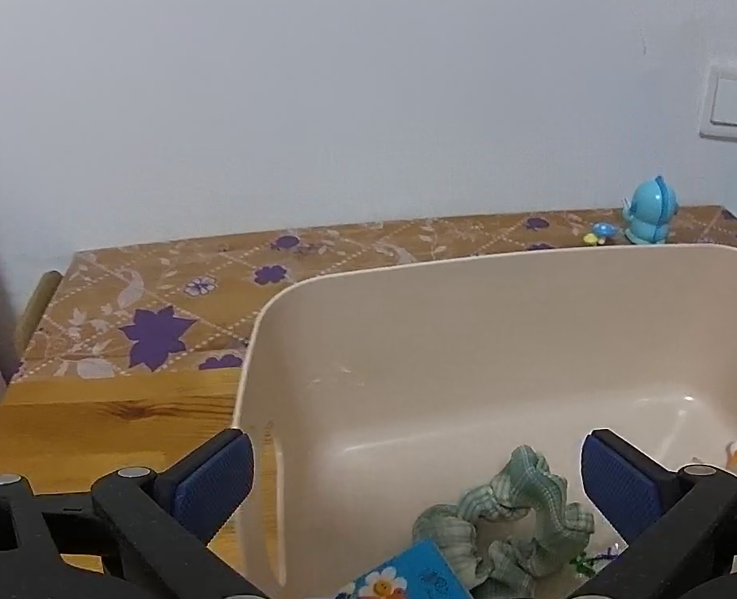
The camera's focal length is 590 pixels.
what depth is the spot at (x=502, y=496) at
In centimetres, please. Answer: From the viewpoint of this photo, the spot at (x=502, y=496) is 28.1 cm away.
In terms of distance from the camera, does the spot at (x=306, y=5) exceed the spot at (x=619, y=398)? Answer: yes
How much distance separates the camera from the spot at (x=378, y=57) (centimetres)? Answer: The image puts the spot at (x=378, y=57) at a depth of 50.3 cm.
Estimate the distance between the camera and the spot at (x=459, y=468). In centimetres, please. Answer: The distance from the camera to the spot at (x=459, y=468) is 33.7 cm.
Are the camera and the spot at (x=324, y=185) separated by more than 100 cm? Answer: no
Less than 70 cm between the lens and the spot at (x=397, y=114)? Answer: yes
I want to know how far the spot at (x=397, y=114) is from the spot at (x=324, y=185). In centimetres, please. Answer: A string stretched from the spot at (x=397, y=114) to the spot at (x=324, y=185) would measure 9.9 cm.
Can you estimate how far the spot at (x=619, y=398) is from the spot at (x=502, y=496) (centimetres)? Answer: The spot at (x=502, y=496) and the spot at (x=619, y=398) sit about 13.4 cm from each other.
